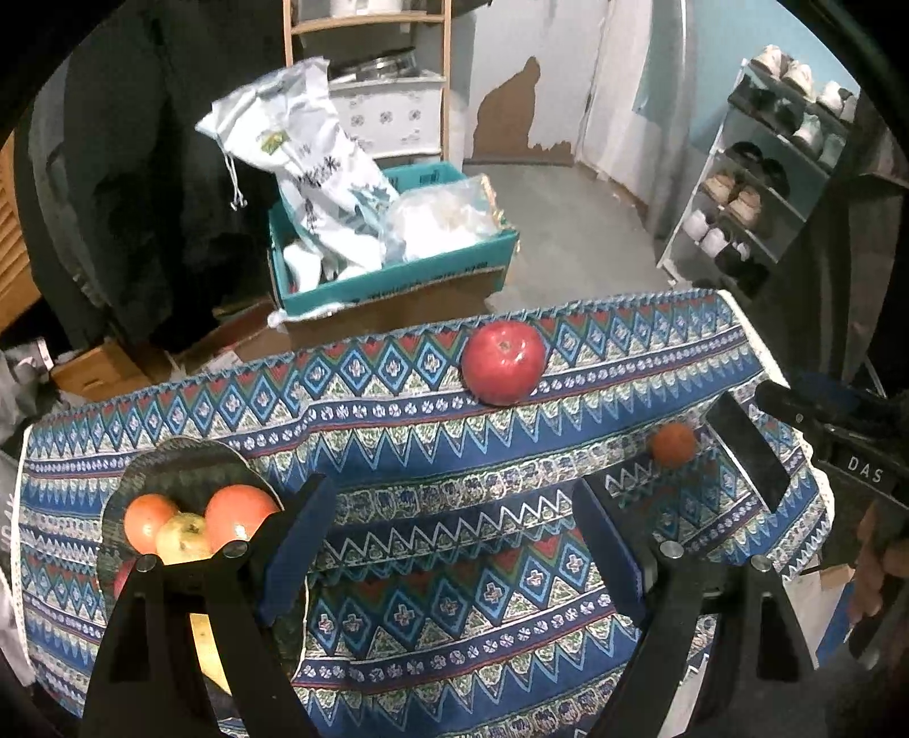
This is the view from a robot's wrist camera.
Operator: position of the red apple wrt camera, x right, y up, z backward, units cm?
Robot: (4.1, 1.7, -27.4)
